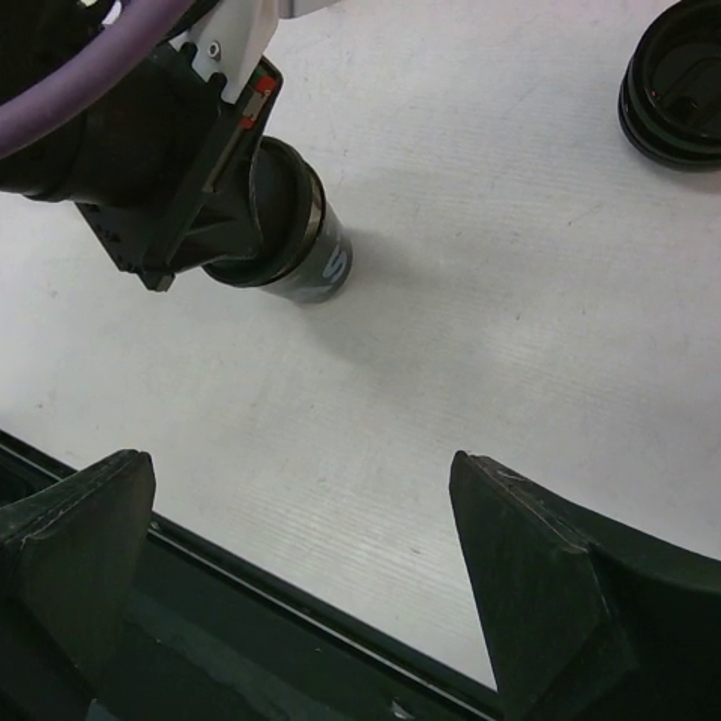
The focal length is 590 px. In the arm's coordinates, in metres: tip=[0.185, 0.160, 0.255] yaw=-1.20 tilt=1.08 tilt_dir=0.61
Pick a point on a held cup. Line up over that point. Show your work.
Held cup: pixel (302, 242)
Going straight down, the gripper lands at: (458, 444)
Offset right in the image ~ -0.066 m
Offset up in the image ~ 0.112 m
Image right, in the arm's axes = (cos(yaw), sin(yaw)) = (cos(-1.20), sin(-1.20)) = (0.362, -0.932)
Image up, in the arm's axes = (-sin(yaw), cos(yaw)) = (0.932, 0.362)
Move = offset right * image right + offset up * image up = -0.066 * (0.362, -0.932) + 0.112 * (0.932, 0.362) = (0.080, 0.102) m
Target = tip + move = (0.185, 0.160) + (0.080, 0.102) = (0.265, 0.262) m
Distance to move = sqrt(0.080**2 + 0.102**2) = 0.130 m
Lined up before the move (within 0.02 m)? 0.130 >= 0.02, so no
